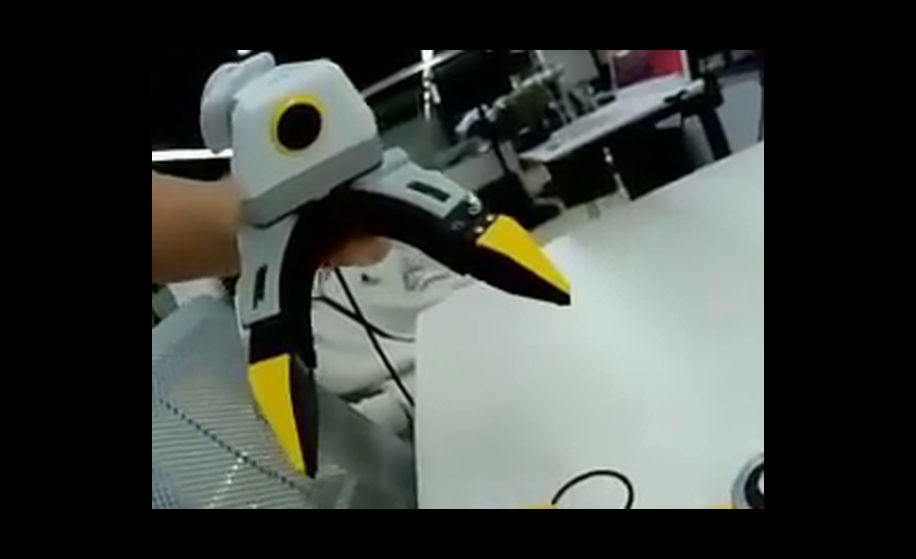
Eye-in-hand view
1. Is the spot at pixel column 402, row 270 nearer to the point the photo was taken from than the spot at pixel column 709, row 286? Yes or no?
No.
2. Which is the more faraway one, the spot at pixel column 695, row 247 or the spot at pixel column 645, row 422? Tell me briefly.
That's the spot at pixel column 695, row 247.
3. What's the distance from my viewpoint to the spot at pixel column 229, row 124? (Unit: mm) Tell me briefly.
Somewhere near 218 millimeters.
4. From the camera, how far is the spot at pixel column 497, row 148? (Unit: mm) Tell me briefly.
The camera is 3640 millimeters from the spot at pixel column 497, row 148.
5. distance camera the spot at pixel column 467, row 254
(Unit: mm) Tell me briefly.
Somewhere near 217 millimeters.
